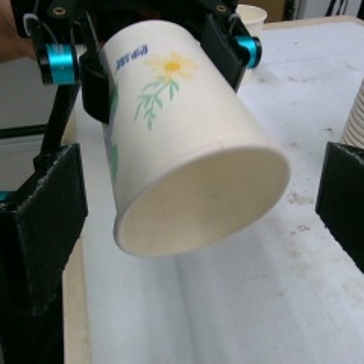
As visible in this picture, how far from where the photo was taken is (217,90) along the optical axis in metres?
0.117

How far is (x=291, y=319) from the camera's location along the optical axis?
20.0 centimetres

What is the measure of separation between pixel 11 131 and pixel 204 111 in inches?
62.03

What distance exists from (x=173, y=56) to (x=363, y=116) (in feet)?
0.638

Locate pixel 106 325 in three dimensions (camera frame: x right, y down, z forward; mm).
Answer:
(-45, 87, 198)

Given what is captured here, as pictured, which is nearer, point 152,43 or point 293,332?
point 152,43

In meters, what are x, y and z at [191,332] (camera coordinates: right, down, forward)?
(0.006, 0.089, 0.195)

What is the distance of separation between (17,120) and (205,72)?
1631 mm

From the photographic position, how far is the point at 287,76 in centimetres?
44.3

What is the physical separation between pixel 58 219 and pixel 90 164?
23.4 cm

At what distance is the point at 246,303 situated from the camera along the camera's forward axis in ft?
0.681

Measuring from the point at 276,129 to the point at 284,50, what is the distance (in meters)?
0.223

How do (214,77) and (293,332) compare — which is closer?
(214,77)

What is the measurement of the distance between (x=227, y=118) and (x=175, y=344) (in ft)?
0.468

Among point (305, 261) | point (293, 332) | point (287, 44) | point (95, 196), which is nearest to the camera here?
point (293, 332)

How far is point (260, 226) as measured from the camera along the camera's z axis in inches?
9.95

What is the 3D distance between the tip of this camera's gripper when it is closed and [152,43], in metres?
0.067

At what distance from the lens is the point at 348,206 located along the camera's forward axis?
0.313 ft

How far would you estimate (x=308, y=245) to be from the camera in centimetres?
24.0

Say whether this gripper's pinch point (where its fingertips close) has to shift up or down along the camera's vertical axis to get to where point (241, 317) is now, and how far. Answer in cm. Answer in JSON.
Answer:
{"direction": "down", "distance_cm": 7.6}

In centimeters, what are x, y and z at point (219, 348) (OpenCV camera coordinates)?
(2.1, 9.5, 18.8)

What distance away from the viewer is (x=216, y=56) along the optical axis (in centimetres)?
15.8

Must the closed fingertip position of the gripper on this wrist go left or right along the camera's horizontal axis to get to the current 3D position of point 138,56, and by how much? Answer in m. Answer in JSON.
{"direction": "left", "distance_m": 0.023}

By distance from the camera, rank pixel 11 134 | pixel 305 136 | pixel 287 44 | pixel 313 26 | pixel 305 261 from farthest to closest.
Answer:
pixel 11 134
pixel 313 26
pixel 287 44
pixel 305 136
pixel 305 261

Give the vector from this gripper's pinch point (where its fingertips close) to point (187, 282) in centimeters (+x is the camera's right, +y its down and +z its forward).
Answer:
(-0.3, 6.1, 10.7)

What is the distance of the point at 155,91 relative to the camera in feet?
0.375

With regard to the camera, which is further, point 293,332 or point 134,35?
point 293,332
